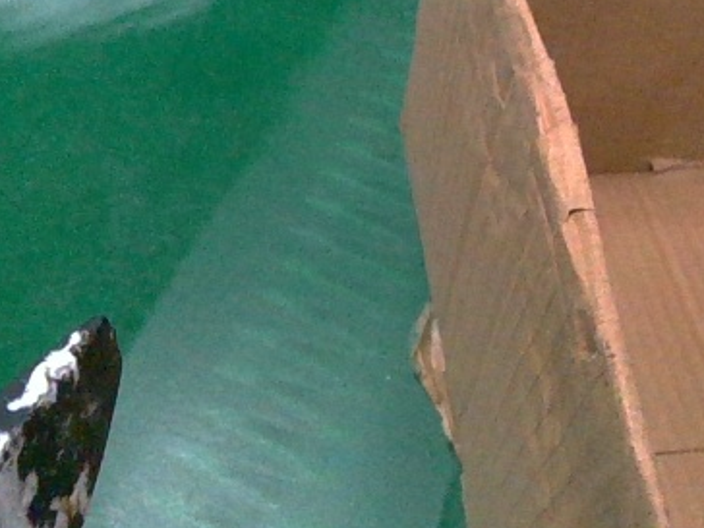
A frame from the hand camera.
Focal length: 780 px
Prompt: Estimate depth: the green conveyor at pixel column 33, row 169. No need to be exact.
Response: 42 centimetres.

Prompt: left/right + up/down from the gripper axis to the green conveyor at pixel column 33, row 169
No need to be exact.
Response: 19 centimetres to the left, 14 centimetres down.

